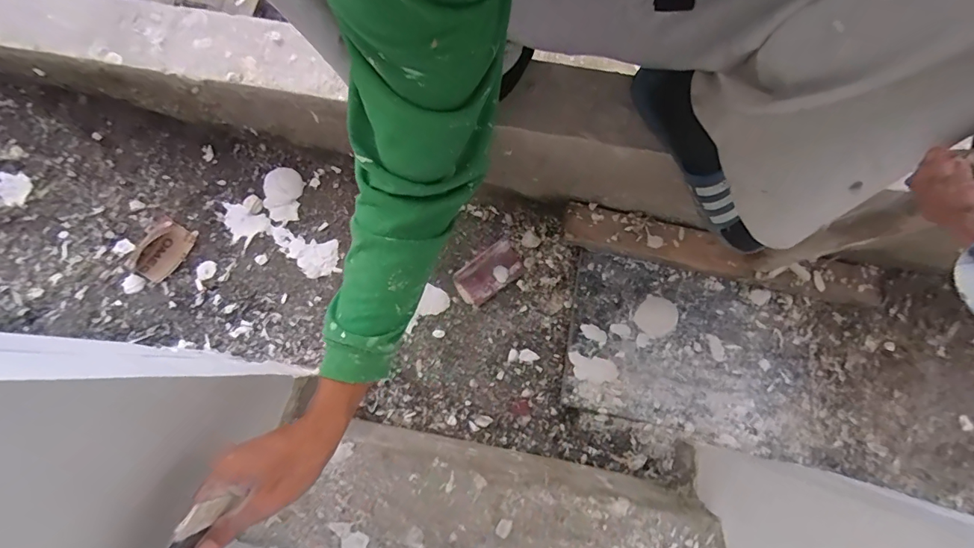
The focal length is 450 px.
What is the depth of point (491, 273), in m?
0.793
